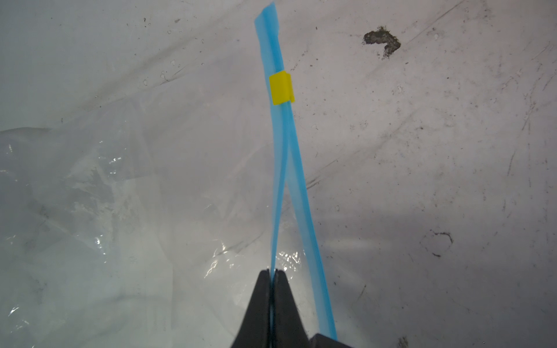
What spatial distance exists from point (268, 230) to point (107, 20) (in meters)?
0.26

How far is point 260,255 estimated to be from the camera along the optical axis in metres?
0.17

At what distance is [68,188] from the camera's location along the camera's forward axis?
0.20 metres

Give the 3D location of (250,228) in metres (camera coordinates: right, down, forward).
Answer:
(-0.021, 0.048, 0.175)

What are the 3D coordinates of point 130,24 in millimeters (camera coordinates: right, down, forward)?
(-146, -140, 200)

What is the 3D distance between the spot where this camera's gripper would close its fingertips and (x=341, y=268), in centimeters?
9.6

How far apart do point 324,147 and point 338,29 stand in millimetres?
103

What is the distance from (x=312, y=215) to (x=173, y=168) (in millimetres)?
135

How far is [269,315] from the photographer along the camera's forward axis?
70 mm

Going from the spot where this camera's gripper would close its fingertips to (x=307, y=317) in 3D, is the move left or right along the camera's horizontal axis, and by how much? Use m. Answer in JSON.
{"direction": "right", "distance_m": 0.030}

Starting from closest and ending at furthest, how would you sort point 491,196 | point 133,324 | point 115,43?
point 491,196
point 133,324
point 115,43

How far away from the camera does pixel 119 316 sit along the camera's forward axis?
0.18 meters

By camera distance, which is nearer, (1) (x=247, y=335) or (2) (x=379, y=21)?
(1) (x=247, y=335)

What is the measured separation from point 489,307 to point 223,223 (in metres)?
0.22

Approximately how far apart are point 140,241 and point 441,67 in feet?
1.00

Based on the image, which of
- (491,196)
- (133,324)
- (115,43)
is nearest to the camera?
(491,196)

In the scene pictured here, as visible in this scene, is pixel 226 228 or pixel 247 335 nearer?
pixel 247 335

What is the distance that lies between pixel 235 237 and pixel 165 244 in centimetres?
6.6

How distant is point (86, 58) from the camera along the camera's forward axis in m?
0.20

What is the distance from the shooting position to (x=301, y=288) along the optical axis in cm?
16.8

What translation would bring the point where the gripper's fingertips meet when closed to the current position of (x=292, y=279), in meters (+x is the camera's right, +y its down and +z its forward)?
(0.017, 0.036, 0.075)

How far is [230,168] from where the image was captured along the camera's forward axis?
18.0 centimetres

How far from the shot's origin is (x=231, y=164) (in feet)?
0.59

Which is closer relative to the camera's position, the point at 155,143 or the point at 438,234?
the point at 438,234

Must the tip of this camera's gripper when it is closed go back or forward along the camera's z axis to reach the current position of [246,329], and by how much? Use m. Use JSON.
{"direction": "back", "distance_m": 0.032}

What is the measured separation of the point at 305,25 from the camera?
0.18 m

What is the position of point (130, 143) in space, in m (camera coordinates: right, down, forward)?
(-0.140, -0.026, 0.191)
